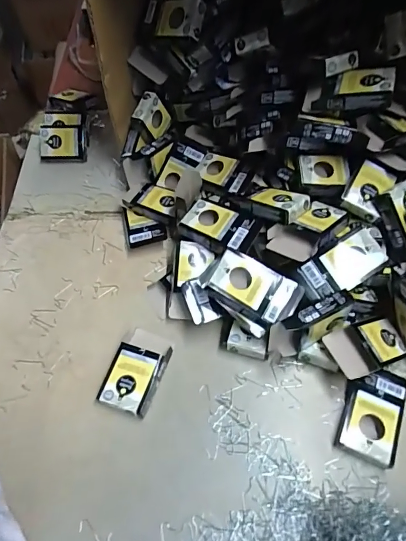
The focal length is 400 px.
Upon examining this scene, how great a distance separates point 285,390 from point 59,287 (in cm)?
32.5

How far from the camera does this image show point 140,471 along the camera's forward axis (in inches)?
16.63

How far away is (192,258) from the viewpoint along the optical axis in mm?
512

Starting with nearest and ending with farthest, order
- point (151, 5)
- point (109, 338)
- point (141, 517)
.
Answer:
point (141, 517), point (109, 338), point (151, 5)

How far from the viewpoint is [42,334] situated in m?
0.511

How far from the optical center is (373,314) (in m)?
0.486

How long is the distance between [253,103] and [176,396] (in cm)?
37.8

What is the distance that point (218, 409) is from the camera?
0.455 m

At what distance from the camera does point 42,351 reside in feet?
1.630

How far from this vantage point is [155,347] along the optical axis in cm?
49.1

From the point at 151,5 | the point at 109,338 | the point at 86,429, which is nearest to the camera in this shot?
the point at 86,429

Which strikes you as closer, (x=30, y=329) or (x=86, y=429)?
(x=86, y=429)

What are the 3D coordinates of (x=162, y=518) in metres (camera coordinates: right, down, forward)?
(-0.040, 0.247, 0.399)

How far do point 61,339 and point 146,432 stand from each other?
160 mm

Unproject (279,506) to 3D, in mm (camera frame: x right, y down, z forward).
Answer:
(76, 236, 401)

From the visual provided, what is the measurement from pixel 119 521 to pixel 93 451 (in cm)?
7.3

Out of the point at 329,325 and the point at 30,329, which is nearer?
the point at 329,325

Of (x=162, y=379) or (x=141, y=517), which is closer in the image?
(x=141, y=517)

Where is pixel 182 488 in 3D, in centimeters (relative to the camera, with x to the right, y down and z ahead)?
(-2.1, 22.4, 41.4)

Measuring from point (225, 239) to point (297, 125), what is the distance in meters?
0.164

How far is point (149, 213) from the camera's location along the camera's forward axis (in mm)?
572

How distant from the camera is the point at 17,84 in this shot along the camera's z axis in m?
1.606

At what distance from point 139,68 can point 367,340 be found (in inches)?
18.59
